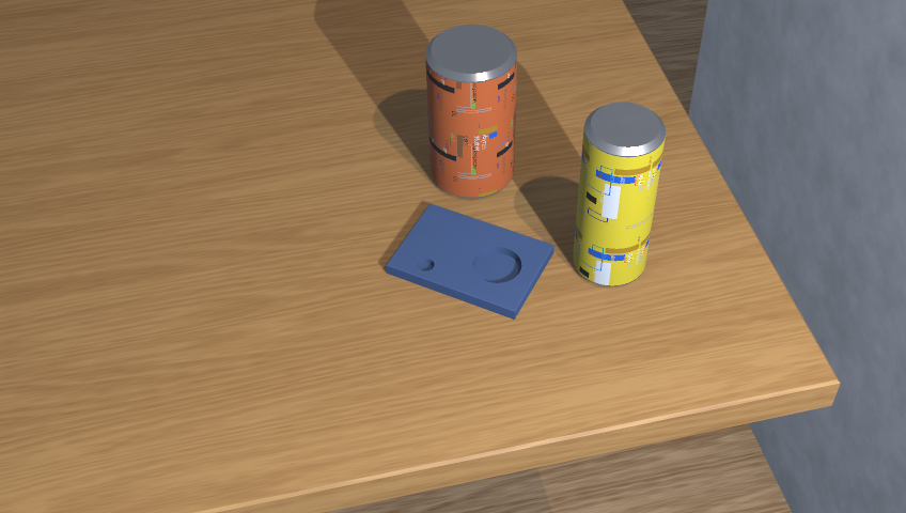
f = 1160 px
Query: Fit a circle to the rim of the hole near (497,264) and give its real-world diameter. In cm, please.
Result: 4
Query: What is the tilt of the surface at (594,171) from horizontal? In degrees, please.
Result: 90
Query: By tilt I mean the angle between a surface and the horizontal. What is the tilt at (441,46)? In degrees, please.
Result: 0
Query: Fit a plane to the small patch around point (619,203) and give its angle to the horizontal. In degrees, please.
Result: 90
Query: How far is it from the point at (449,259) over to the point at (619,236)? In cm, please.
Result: 13
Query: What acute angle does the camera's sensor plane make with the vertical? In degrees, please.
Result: 47
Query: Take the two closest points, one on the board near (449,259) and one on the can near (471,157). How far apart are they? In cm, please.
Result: 2
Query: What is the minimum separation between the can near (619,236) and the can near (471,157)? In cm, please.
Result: 8
